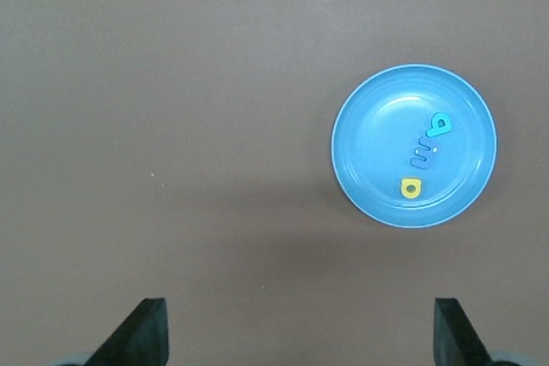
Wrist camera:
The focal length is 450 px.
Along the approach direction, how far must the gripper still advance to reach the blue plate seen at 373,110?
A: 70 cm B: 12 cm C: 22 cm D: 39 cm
D
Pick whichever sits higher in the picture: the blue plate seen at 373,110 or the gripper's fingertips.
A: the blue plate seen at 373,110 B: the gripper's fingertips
A
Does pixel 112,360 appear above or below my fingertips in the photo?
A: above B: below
B
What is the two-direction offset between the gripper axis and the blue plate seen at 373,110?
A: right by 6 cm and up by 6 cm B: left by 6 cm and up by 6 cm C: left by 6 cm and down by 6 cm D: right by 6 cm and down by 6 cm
A
